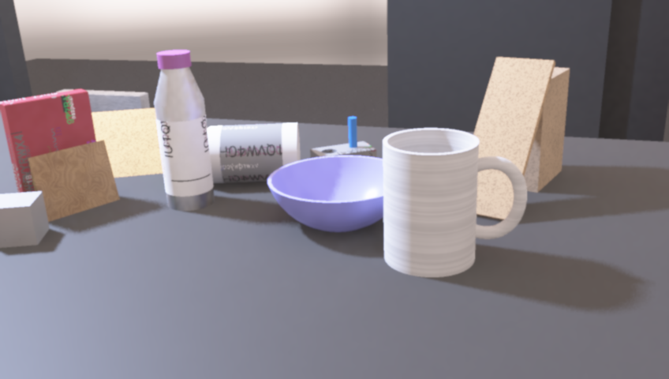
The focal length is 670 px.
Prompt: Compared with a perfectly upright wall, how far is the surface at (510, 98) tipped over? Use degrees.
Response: 37°.

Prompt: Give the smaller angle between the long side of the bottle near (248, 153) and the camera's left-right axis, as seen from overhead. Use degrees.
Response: 1°.

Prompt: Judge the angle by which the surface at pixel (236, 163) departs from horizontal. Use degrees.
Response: 87°.

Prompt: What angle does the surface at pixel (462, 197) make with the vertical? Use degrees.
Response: 0°.

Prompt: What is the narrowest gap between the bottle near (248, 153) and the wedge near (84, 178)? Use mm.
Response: 60 mm.

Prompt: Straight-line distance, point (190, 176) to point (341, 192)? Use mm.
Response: 145 mm.

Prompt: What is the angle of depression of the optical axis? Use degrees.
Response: 20°.

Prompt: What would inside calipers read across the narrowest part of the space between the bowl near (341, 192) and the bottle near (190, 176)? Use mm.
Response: 73 mm.

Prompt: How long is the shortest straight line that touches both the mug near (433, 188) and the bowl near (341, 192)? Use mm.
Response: 9 mm.

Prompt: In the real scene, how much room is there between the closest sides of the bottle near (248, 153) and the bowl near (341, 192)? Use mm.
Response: 36 mm.

